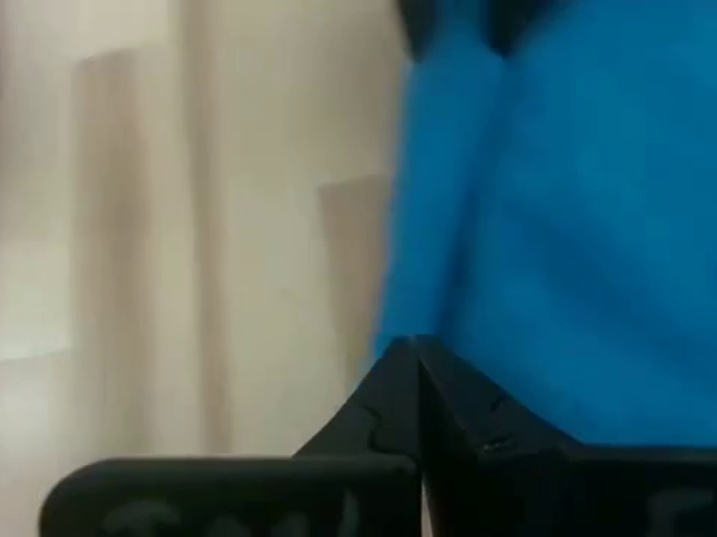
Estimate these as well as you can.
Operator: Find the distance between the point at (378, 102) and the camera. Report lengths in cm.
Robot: 16 cm.
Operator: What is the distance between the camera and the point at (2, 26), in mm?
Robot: 201 mm.
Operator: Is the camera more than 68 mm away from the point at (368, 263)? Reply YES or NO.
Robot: YES.
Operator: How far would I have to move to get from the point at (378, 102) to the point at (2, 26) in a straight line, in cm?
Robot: 17 cm.
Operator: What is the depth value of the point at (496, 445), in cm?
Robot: 6 cm.
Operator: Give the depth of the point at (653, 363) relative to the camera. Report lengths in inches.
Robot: 5 in.
